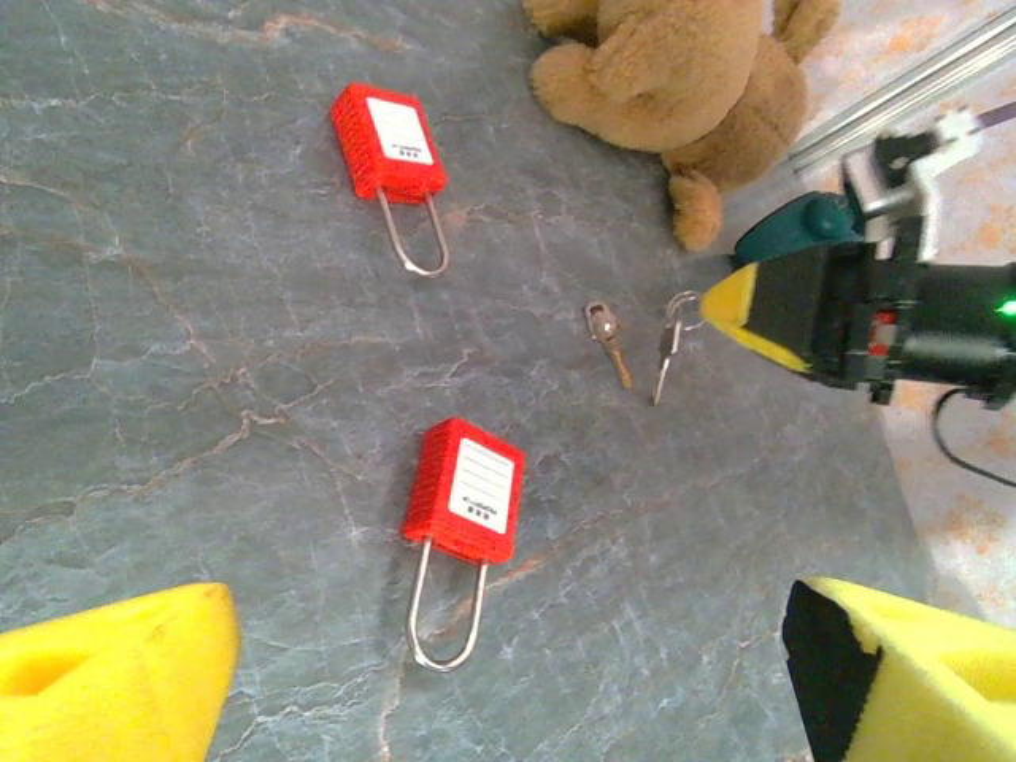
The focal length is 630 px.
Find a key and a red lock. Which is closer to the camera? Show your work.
Key: pixel (605, 326), depth ~ 35.7 cm
Red lock: pixel (467, 491), depth ~ 23.0 cm
Depths: 23.0 < 35.7
Closer to the camera: red lock
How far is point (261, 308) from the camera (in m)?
0.222
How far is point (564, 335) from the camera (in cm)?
33.6
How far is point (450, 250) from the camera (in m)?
0.299
